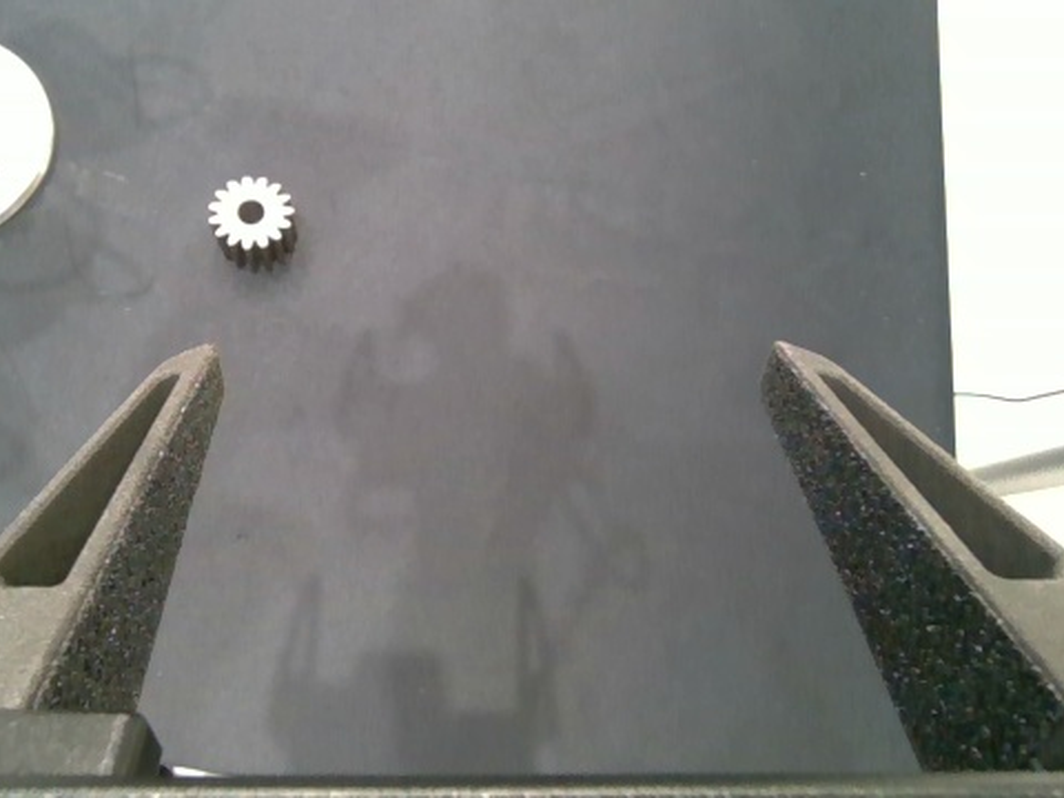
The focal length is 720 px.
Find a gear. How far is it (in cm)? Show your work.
Location: (251, 211)
Edge pixels: (252, 178), (252, 267)
Size in the image = 267 - 178 = 89 px
Actual size ~ 4.6 cm
Distance = focal length * actual size / size in the image = 720 * 4.6 / 89 = 37.2 cm
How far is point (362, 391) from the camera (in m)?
0.372
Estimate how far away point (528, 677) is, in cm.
33.9
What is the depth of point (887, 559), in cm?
9.0
